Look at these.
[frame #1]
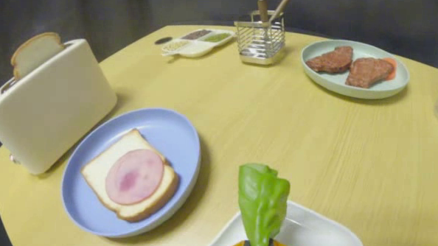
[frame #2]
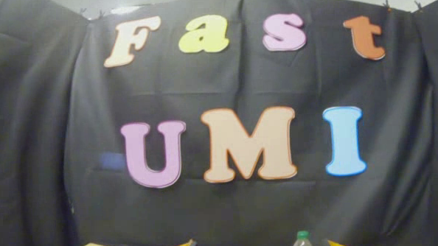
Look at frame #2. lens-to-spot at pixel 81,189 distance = 97.3 cm.
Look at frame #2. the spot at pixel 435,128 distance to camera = 68.9 cm.
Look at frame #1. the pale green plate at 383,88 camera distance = 33.6 cm.
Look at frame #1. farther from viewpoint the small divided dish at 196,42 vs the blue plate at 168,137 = The small divided dish.
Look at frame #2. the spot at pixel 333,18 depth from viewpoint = 90.1 cm.
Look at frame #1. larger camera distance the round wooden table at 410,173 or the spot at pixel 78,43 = The spot at pixel 78,43.
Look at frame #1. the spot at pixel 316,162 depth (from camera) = 27.2 cm.
